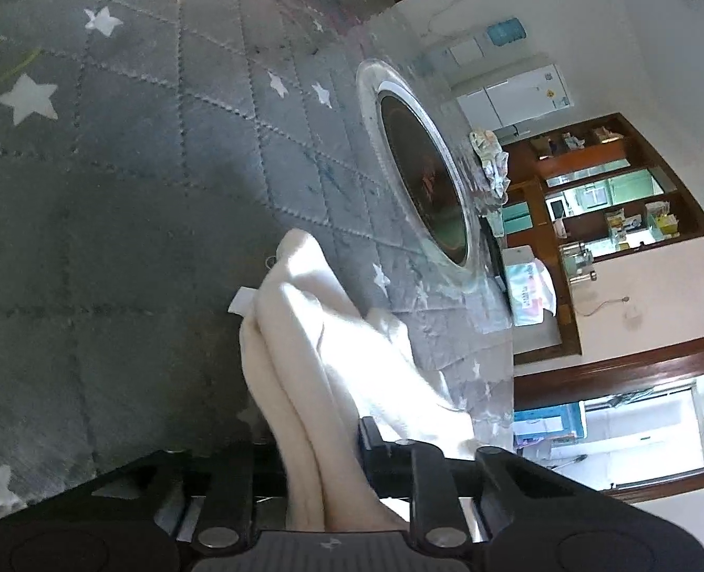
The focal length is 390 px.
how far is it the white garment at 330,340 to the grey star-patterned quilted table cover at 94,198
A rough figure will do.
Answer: 0.11 m
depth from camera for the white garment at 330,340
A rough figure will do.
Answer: 0.16 m
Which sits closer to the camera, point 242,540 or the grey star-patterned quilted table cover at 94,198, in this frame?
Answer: Point 242,540
